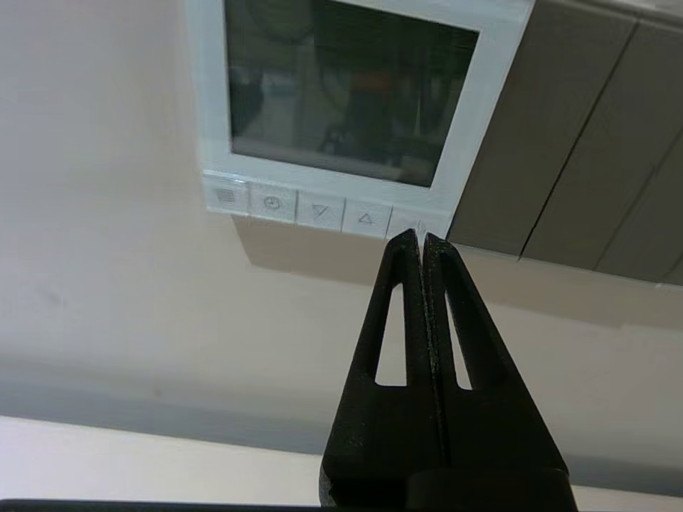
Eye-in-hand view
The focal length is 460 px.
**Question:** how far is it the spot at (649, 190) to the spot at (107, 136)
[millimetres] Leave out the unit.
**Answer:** 190

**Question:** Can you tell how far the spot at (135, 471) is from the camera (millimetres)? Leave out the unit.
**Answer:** 271

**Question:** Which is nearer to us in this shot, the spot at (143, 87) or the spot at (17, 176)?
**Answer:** spot at (143, 87)

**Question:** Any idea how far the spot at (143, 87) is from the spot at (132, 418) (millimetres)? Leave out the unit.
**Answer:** 236

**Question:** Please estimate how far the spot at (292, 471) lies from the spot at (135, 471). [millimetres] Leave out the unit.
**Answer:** 88

